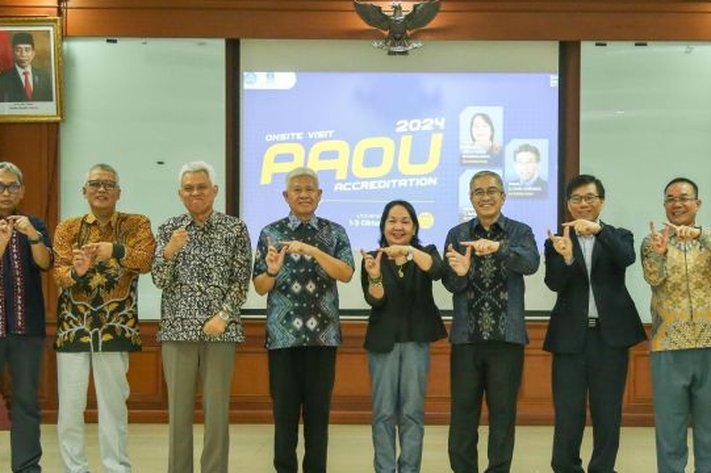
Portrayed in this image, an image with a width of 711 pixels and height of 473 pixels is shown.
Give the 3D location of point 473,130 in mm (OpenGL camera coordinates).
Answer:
(833, 745, -8343)

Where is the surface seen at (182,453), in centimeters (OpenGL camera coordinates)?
(-84, -106, -582)

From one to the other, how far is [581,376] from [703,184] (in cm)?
299

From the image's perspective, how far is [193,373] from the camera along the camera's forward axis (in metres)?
5.78

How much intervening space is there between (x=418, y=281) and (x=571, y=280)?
75 centimetres

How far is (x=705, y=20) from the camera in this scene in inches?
324

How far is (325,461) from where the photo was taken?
583cm

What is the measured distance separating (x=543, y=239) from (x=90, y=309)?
3623mm

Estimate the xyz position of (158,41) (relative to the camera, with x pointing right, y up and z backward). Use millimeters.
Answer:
(-1395, 1383, -8475)

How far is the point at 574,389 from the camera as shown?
578cm

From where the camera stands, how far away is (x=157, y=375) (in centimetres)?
841

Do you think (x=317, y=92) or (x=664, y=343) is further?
(x=317, y=92)

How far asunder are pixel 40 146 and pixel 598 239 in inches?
173

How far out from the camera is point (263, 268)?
572cm

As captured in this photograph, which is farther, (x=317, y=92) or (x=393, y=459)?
(x=317, y=92)

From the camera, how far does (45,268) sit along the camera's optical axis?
230 inches

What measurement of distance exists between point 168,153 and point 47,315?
1.42 metres

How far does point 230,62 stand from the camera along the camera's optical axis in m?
8.47

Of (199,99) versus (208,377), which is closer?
(208,377)

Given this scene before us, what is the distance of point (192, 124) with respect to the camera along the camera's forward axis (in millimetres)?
8431

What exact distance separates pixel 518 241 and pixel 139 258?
5.97 feet
